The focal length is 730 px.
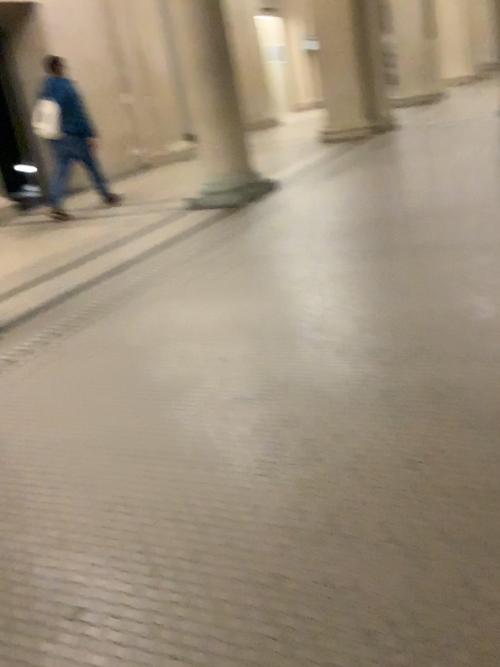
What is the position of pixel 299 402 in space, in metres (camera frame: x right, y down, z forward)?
(0.18, 0.26, 2.75)

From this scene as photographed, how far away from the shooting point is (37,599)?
1.95m

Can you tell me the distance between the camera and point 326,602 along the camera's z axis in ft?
5.75

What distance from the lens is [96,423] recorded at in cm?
289

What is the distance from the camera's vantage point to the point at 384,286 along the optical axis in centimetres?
383

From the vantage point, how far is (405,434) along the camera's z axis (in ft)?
7.86

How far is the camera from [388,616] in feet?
5.50

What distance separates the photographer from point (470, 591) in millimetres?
1700

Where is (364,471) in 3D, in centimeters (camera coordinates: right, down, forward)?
(35, 42, 224)

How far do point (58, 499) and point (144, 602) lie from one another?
0.67m

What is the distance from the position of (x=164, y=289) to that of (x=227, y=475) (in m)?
2.30

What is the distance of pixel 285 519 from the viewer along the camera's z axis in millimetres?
2090

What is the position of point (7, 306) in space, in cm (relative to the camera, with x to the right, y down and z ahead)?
(-156, -17, 466)

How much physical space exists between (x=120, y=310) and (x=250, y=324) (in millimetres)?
979

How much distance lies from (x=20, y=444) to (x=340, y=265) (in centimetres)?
222

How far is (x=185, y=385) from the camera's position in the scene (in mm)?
3086
